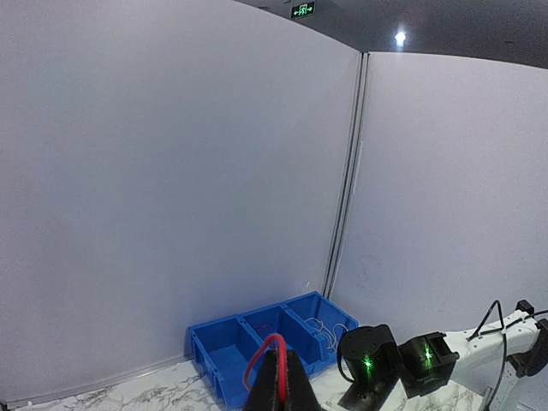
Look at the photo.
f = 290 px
Is the spot at (503, 82) or the spot at (360, 211) the nearer one?
spot at (503, 82)

Distance of the spot at (98, 396) from camera < 100 centimeters? (Y/N)
Y.

How far back from the lens is the spot at (383, 199) (cm)?
91.4

Give me the depth of the spot at (186, 335). Measure in cm.
73.7

